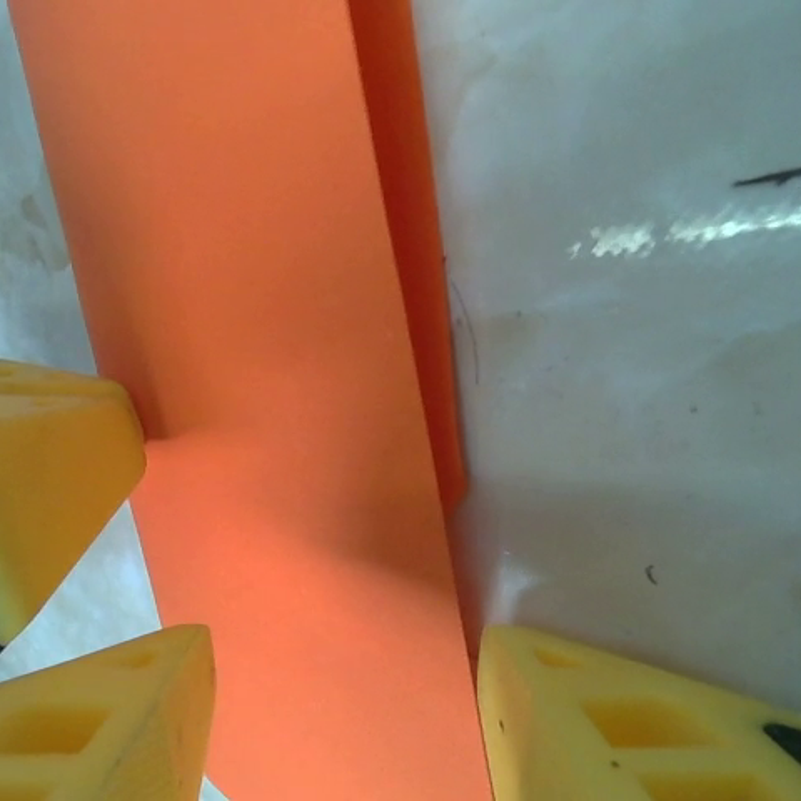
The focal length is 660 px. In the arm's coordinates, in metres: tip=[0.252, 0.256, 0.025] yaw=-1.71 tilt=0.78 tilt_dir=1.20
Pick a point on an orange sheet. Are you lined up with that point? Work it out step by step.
Orange sheet: pixel (204, 129)
Going straight down, the gripper lands at: (414, 610)
Offset right in the picture ≈ -0.043 m
Offset up in the picture ≈ 0.074 m
Picture right, in the arm's axes = (cos(yaw), sin(yaw)) = (cos(-1.71), sin(-1.71)) = (-0.139, -0.990)
Picture up, in the arm's axes = (-sin(yaw), cos(yaw)) = (0.990, -0.139)
Move = offset right × picture right + offset up × picture up = -0.043 × (-0.139, -0.990) + 0.074 × (0.990, -0.139) = (0.079, 0.032) m
Goal = tip + move = (0.252, 0.256) + (0.079, 0.032) = (0.331, 0.288) m
Length of the move = √(0.079² + 0.032²) = 0.085 m
Lined up (within 0.02 m)? 0.085 ≥ 0.02, so no
